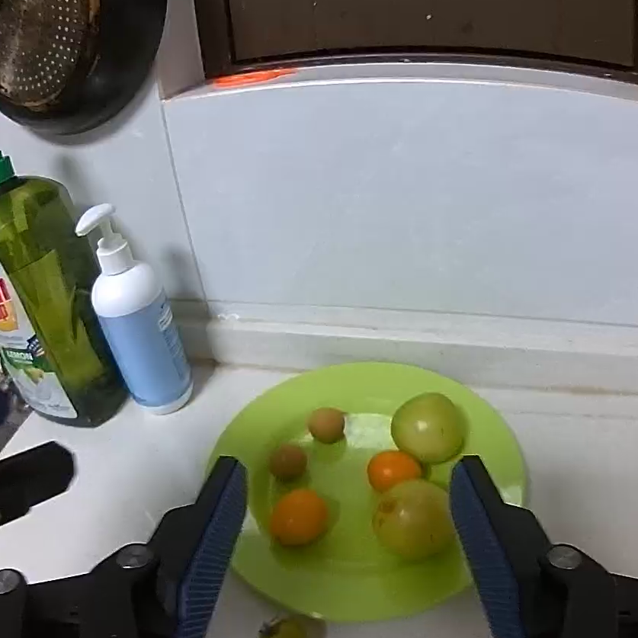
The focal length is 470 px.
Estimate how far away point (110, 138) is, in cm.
33.5
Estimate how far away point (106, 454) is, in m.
0.356
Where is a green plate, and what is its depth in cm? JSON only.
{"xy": [343, 576], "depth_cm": 25.8}
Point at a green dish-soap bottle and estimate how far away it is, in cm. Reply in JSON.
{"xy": [21, 257], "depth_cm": 28.0}
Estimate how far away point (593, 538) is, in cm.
26.7
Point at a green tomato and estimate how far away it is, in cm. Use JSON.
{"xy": [428, 425], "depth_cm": 30.6}
